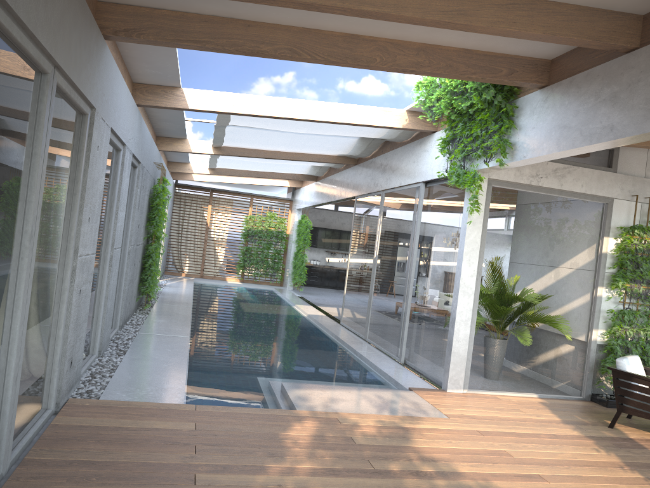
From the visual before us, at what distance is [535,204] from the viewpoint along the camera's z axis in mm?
7116

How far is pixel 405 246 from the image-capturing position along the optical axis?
8.82 meters

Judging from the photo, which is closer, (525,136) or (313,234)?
(525,136)

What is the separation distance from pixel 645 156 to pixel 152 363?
6798 millimetres

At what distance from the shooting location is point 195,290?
15.9 m

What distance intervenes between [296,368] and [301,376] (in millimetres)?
404

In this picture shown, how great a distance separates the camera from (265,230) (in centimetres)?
1971

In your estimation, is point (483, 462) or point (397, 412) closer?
point (483, 462)

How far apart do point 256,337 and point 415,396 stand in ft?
12.3

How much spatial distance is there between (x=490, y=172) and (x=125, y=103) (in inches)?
170

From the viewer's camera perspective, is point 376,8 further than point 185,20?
No

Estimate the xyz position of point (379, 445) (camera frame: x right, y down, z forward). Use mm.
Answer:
(448, 1664, 4648)

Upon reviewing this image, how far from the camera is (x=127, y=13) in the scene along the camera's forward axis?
4680 millimetres

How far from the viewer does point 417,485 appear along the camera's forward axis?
12.9ft

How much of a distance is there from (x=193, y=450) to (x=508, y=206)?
4.80 meters

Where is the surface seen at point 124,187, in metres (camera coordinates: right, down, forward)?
(-2.44, -0.68, 6.85)

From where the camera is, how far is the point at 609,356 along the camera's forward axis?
720 centimetres

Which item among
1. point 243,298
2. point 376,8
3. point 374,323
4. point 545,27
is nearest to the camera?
point 376,8

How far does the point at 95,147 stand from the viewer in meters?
4.77

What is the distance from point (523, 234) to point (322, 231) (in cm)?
1483

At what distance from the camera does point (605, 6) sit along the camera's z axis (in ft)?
14.1

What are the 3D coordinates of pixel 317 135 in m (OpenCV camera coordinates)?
(-0.14, -1.97, 10.23)

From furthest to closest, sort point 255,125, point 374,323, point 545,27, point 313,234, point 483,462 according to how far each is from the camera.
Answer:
point 313,234, point 374,323, point 255,125, point 483,462, point 545,27
